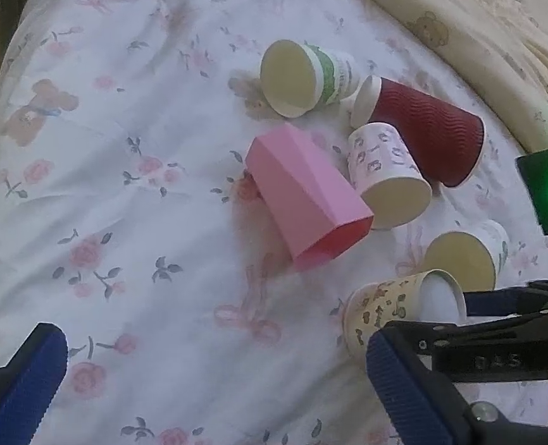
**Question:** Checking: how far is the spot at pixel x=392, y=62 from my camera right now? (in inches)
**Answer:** Looks like 19.2 inches.

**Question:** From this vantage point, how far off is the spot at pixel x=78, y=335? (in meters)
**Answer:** About 0.194 meters from the camera.

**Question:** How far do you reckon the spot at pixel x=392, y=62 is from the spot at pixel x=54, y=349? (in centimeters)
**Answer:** 51.8 centimeters

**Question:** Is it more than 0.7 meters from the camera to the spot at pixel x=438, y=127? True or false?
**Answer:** false

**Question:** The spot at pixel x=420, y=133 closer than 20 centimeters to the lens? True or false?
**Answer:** false

